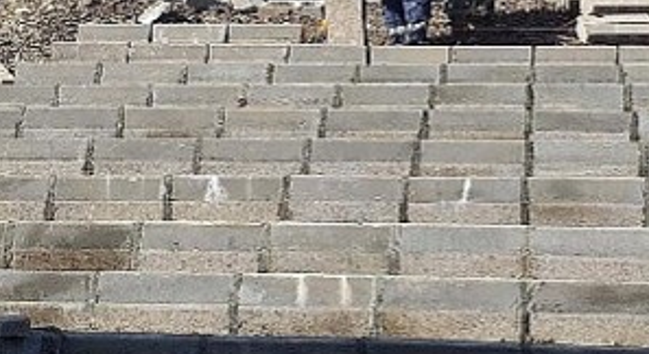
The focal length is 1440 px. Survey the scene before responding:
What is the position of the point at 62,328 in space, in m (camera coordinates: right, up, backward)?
(-0.96, -0.55, -5.36)

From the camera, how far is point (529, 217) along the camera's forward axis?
587 cm

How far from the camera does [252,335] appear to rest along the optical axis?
5.08m

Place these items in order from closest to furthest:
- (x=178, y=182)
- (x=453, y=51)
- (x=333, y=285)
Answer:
(x=333, y=285)
(x=178, y=182)
(x=453, y=51)

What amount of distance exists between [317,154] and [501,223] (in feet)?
3.20

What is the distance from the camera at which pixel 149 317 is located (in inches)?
213

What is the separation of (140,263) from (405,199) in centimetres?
112

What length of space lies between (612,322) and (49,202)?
8.42ft

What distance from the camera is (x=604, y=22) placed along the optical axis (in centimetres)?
853

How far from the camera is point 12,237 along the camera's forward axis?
598cm

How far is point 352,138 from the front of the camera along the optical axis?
262 inches

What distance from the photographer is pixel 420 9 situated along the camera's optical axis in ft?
27.8

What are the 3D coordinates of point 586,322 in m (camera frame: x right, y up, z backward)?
(0.92, -0.51, -5.06)

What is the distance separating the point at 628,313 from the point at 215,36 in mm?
3864

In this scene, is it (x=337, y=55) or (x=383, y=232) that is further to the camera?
(x=337, y=55)

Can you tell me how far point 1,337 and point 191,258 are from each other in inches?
41.8

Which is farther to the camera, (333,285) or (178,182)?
(178,182)

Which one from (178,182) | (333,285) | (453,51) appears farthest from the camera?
(453,51)

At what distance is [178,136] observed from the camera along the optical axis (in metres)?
6.86

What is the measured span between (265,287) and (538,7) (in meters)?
5.09

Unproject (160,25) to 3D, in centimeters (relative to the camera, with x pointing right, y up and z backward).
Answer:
(-97, 90, -855)

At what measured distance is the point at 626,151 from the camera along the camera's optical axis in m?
6.20

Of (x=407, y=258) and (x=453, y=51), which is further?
(x=453, y=51)
